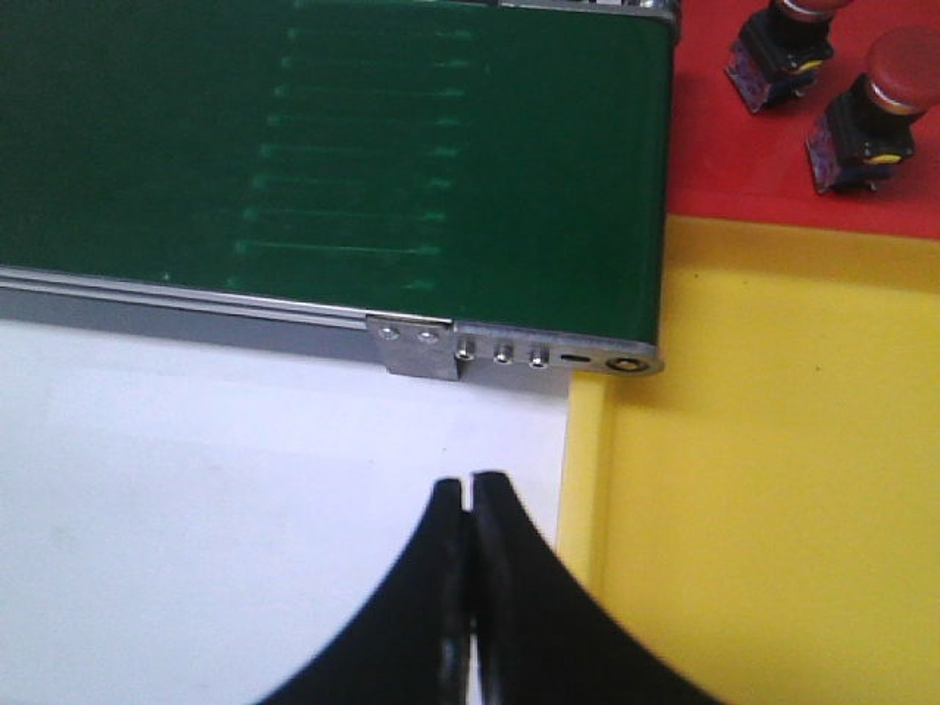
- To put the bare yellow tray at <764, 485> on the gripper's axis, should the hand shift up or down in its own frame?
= down
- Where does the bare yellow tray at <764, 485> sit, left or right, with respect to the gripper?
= right
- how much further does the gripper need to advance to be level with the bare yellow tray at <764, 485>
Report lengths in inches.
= 6.8
